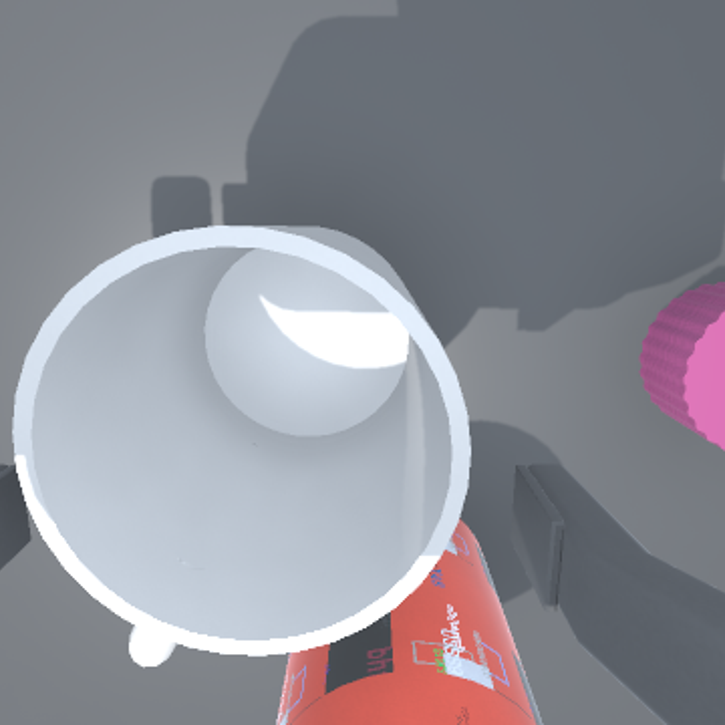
- TCP to the mug seen at (242, 440) along tool axis: 7.1 centimeters.
- L/R of the point at (385, 107) w.r.t. gripper: Right.
- the can seen at (419, 659) vertical displacement from TCP boresight, wrist camera: Down by 4.2 centimeters.
- the can seen at (419, 659) along-axis offset from the fingertips: 0.9 centimeters.
